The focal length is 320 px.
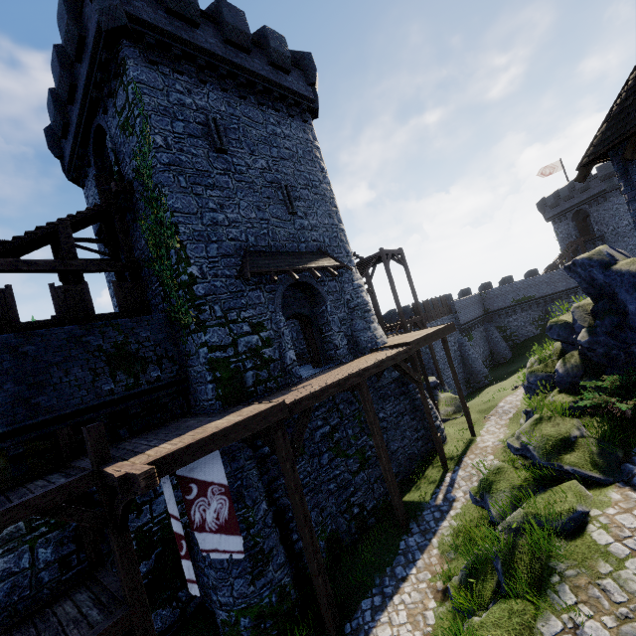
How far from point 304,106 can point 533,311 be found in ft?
120

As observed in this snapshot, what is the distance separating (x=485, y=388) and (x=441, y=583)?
82.3ft

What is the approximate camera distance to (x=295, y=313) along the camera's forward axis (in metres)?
14.9

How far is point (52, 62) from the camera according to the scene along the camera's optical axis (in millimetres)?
14461

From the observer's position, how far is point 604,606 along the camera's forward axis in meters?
5.04

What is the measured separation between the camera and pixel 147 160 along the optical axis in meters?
11.5

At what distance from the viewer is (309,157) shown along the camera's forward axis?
1727 centimetres

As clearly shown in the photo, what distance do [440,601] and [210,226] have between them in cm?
1353

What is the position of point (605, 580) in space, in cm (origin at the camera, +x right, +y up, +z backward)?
(482, -441, -533)

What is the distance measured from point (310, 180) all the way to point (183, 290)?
9.53 m

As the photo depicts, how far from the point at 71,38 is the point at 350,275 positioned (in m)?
15.2

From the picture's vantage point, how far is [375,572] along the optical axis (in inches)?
384

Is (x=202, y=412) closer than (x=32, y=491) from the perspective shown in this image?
No

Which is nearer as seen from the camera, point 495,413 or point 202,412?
point 202,412

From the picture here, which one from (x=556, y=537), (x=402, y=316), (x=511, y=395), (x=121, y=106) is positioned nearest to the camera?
(x=556, y=537)

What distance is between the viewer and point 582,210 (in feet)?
137

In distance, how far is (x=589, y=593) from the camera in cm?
526

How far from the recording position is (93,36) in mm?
11688

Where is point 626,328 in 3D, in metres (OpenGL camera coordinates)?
(9.80, -0.33, -10.10)

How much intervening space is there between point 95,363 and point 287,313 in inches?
294

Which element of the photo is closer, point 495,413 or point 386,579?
point 386,579

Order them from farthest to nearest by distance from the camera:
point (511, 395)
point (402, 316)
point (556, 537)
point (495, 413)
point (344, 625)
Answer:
point (402, 316), point (511, 395), point (495, 413), point (344, 625), point (556, 537)

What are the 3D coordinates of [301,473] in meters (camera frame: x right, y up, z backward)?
(-0.58, -5.50, -11.25)
